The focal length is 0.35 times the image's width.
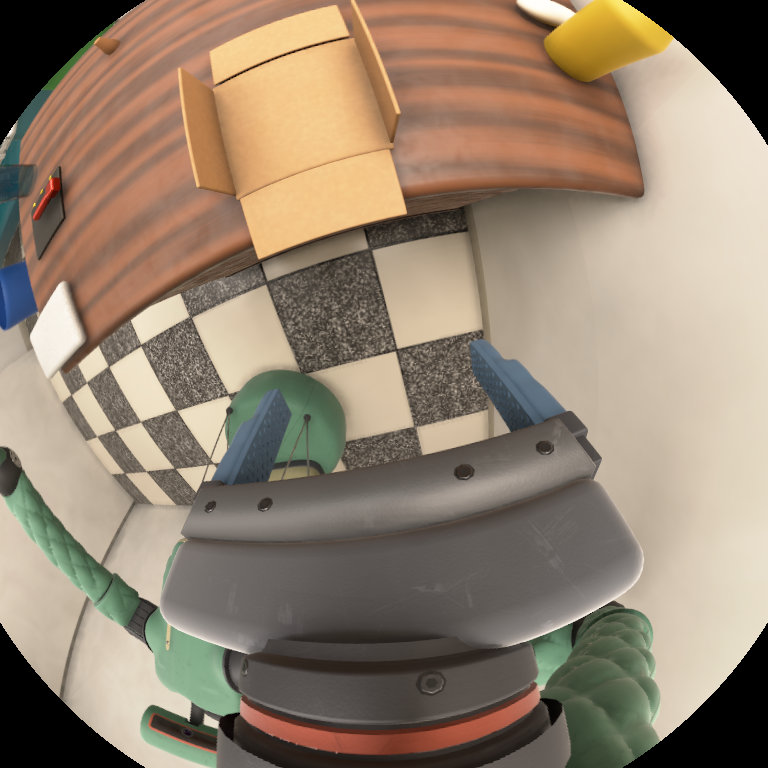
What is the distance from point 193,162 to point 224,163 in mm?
51

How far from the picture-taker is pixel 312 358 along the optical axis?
1.064 m

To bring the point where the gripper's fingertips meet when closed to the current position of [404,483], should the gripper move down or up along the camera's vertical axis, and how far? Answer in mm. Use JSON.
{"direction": "down", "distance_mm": 25}

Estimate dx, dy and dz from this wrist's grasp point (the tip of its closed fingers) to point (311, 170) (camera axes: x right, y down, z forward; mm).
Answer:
(-52, -167, 12)

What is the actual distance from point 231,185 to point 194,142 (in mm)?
57

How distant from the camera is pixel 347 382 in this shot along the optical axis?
1.125 meters

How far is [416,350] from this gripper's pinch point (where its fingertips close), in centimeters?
93.3

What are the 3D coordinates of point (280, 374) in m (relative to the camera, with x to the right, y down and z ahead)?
(-0.406, -0.037, 1.017)

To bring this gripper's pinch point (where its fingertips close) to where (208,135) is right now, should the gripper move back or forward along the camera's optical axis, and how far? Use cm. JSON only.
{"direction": "back", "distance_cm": 3.6}

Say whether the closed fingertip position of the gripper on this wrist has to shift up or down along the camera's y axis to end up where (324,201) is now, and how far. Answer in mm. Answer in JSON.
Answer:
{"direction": "up", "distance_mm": 142}

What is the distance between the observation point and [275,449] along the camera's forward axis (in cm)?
13.0

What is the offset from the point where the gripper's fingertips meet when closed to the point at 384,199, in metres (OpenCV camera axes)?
(0.006, -0.143, 0.028)

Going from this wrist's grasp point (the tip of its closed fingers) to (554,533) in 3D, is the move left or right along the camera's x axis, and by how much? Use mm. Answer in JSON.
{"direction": "right", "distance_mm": 36}

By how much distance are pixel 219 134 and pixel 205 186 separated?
0.080 meters

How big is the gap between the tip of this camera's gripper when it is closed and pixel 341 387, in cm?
99.9

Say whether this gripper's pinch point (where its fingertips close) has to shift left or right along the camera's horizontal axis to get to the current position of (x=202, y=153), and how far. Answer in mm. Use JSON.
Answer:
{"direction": "left", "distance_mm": 126}

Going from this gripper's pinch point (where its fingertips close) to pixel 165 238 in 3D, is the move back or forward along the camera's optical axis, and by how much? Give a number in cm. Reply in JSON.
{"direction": "forward", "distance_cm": 2.9}

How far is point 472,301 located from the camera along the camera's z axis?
38.27 inches

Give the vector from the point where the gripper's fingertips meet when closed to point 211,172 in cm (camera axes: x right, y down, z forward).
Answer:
(-12.2, -15.4, -2.4)

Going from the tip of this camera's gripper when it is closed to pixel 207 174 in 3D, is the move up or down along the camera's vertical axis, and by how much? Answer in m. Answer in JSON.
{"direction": "up", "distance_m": 0.148}
